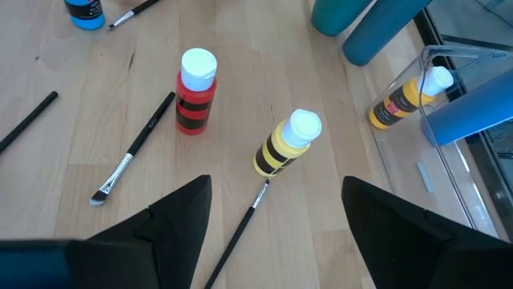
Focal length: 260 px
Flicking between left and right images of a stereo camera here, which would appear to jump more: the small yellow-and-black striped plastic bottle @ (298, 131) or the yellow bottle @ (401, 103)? the small yellow-and-black striped plastic bottle
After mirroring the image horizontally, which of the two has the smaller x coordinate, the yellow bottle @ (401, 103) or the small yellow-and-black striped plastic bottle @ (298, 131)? the yellow bottle
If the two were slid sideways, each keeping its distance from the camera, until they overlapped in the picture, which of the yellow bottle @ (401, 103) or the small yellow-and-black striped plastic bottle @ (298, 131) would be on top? the small yellow-and-black striped plastic bottle
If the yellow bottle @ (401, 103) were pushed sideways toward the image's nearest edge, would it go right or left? right
